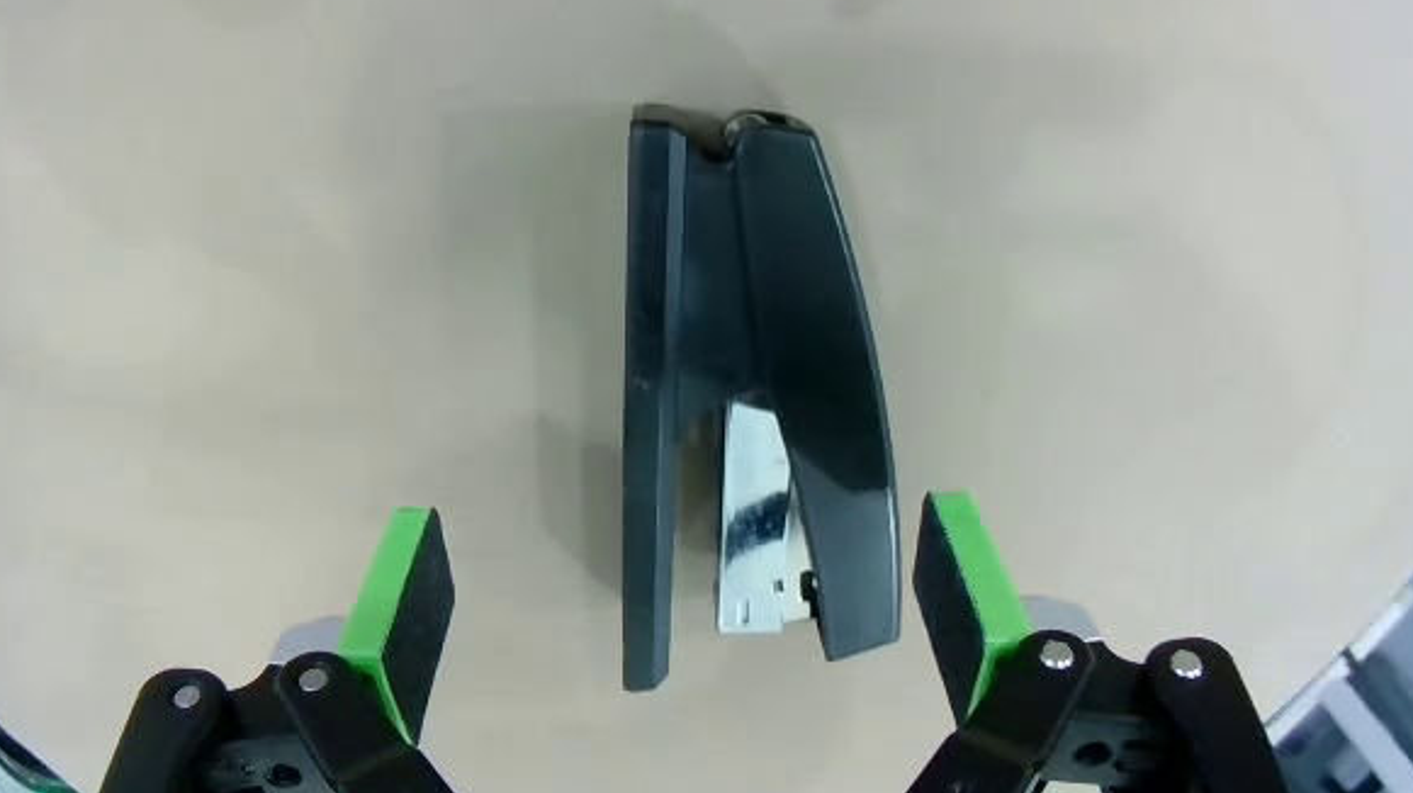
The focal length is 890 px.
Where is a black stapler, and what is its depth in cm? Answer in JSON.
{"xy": [747, 319], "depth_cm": 15.6}
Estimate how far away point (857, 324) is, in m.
0.15
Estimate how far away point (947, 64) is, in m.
0.17
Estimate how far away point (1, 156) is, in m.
0.18
